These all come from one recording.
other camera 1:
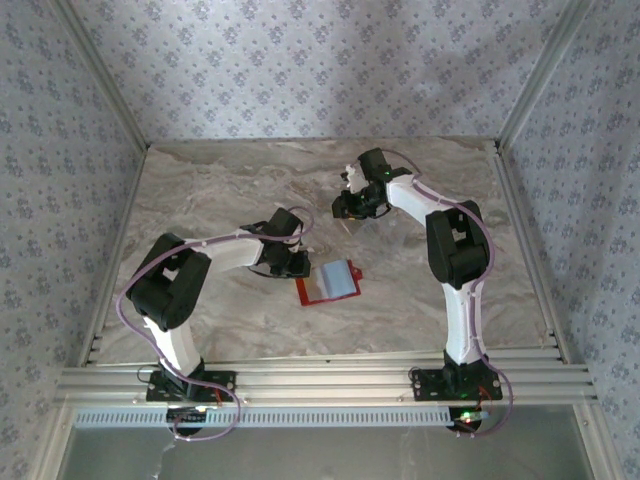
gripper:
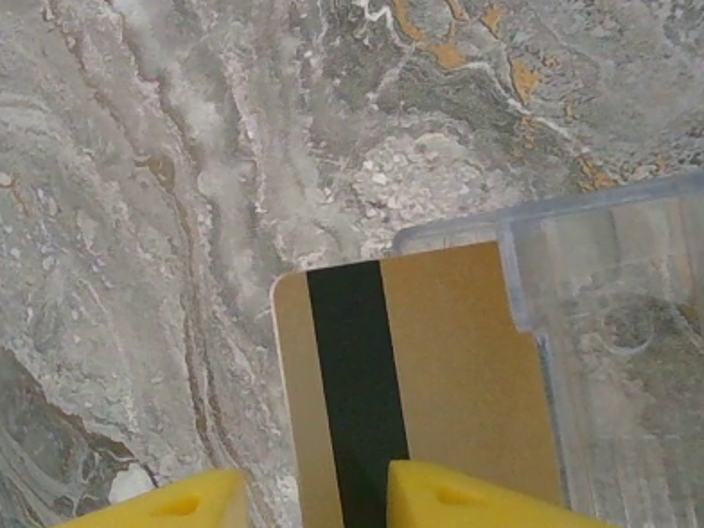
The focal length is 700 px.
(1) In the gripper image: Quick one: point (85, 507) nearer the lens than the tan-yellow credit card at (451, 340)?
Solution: No.
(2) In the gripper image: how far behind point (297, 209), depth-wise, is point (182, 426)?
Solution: 2.6 cm.
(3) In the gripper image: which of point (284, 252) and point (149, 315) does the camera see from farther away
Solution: Point (149, 315).
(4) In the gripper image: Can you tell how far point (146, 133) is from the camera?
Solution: 17.6 cm.
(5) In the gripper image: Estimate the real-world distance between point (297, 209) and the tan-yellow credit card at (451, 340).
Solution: 6.9 cm.
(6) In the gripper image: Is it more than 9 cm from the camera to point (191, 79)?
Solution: Yes.
